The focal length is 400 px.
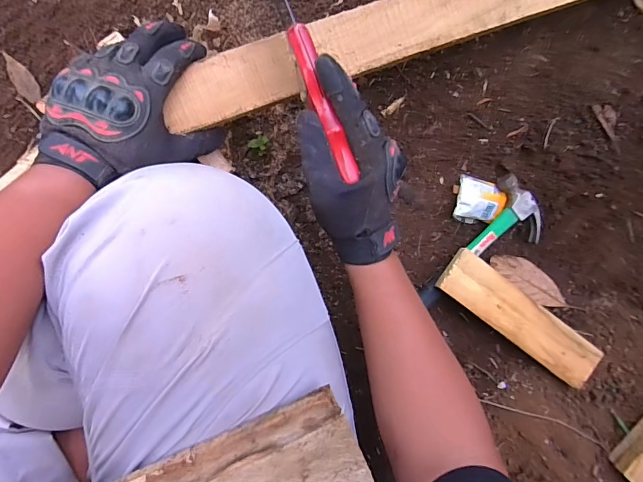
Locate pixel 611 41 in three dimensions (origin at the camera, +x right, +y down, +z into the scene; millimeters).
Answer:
(383, -263, 512)

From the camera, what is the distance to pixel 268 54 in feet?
1.34

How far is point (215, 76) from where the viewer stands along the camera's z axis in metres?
0.41

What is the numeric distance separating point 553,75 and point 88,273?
57.3 cm

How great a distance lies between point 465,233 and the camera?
0.55m

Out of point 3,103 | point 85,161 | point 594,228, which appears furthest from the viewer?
point 594,228

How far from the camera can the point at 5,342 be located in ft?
0.85

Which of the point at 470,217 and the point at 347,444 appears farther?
the point at 470,217

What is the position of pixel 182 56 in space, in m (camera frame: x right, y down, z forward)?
(-0.131, -0.176, 0.388)

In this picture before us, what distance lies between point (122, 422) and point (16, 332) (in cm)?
9.4

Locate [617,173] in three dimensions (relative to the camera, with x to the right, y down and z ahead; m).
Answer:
(0.411, -0.094, 0.539)

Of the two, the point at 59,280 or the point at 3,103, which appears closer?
the point at 59,280

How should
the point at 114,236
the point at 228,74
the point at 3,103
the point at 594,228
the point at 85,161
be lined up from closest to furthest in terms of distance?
the point at 114,236
the point at 85,161
the point at 228,74
the point at 3,103
the point at 594,228

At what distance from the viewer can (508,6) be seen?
0.43m

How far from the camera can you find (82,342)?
0.29 m

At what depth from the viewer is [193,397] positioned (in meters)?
0.29

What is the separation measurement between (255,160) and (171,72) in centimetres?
15.6

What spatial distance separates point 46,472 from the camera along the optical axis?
1.290 feet

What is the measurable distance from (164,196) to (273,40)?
0.724 feet

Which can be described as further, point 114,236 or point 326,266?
point 326,266

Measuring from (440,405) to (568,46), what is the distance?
48.1 cm

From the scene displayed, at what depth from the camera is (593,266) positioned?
538 mm

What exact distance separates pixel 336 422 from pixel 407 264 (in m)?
0.27
